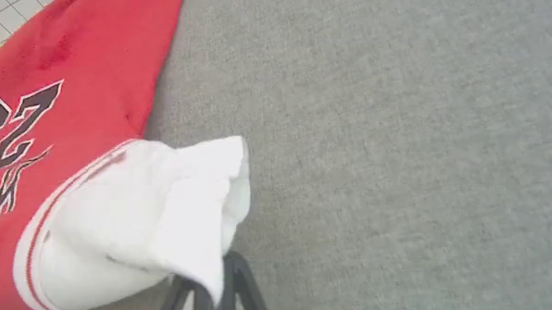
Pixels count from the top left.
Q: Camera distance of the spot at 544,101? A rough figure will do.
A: About 18 cm.
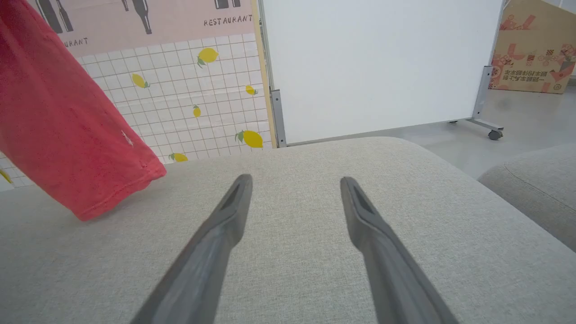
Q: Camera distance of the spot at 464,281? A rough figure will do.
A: About 21 cm.
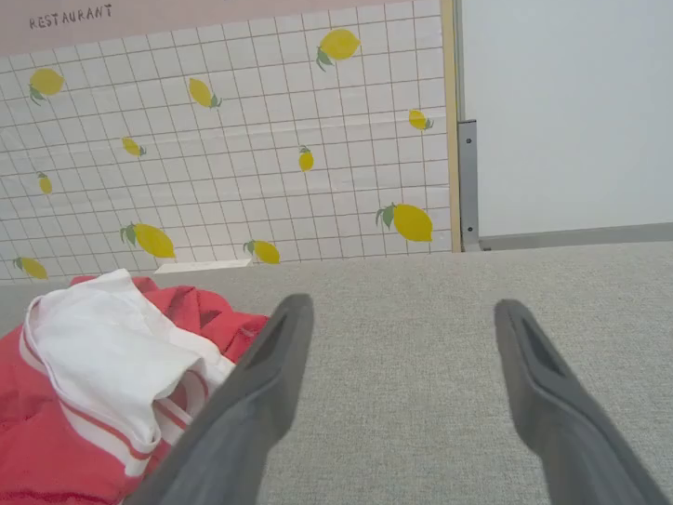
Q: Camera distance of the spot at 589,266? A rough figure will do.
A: About 39 cm.
